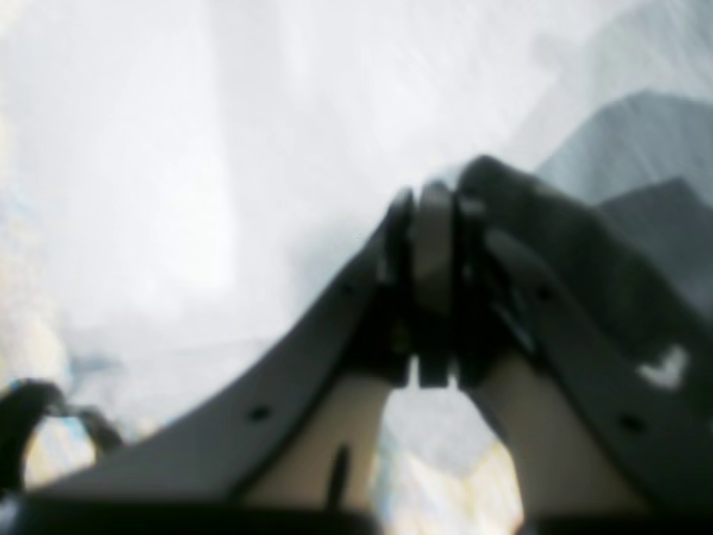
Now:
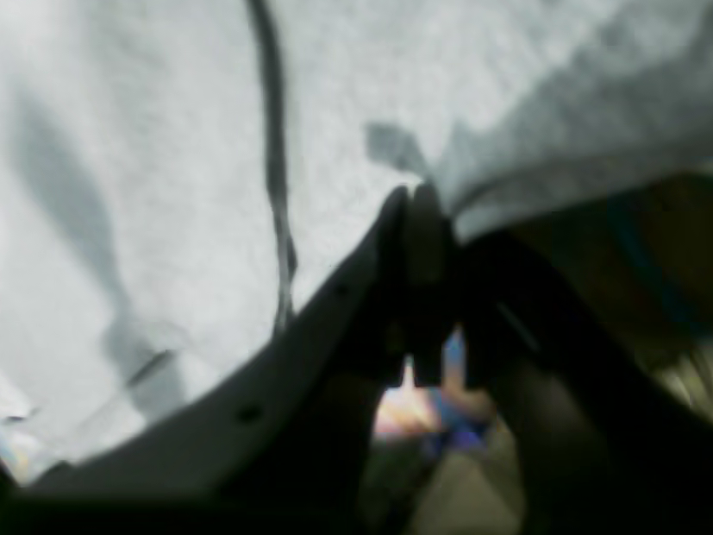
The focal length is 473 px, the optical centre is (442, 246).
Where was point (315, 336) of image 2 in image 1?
on the gripper
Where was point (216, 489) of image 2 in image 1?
on the gripper
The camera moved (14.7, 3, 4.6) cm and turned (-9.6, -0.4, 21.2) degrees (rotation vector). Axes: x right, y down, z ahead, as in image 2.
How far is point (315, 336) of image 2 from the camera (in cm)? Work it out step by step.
In image 1: it moves with the camera, so can't triangulate
Estimated depth ≈ 7.2 cm
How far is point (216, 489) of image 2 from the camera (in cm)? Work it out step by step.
In image 1: it moves with the camera, so can't triangulate
Estimated depth ≈ 4.8 cm
